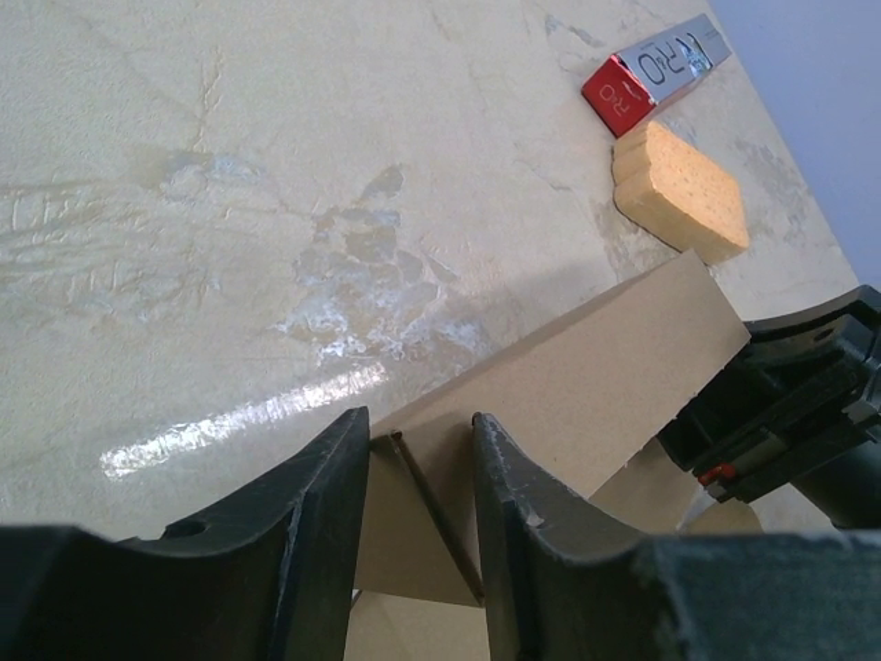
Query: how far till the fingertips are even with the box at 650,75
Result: Roughly 0.321 m ahead of the tips.
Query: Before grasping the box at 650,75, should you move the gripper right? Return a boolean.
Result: true
